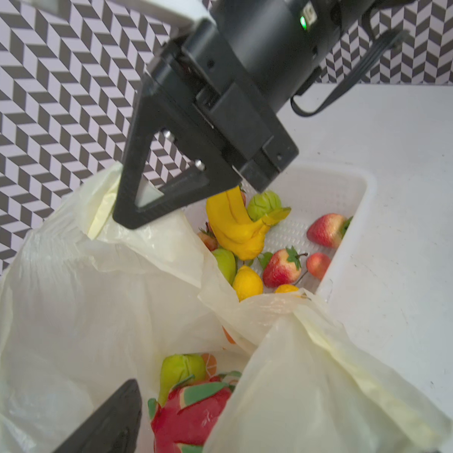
Query: In which horizontal direction in the image must the white basket @ (319,189) be moved to line up with the gripper?
[1] left
[2] right
Result: 1
Query: In the photo, do the fingertips sit to the right or to the left of the green fruit @ (264,202)?
[1] right
[2] left
Result: 2
